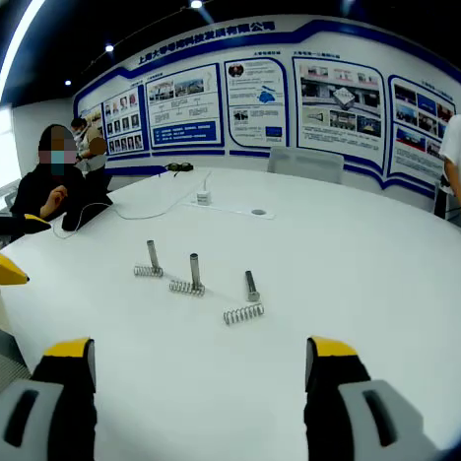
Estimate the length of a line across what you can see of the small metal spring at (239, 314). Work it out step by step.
Actual span ≈ 5.2 cm
Endpoints: (223, 319), (263, 309)
Apparent span = sqrt((263 - 223)^2 + (319 - 309)^2) = 41 px
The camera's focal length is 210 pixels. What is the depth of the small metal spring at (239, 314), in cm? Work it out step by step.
Depth = focal length * actual span / apparent span = 210 * 5.2 / 41 = 26.6 cm
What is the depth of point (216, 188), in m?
0.774
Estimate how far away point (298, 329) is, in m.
0.224
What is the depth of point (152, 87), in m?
2.235
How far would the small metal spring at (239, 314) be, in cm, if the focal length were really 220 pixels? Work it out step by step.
Depth = focal length * actual span / apparent span = 220 * 5.2 / 41 = 27.9 cm
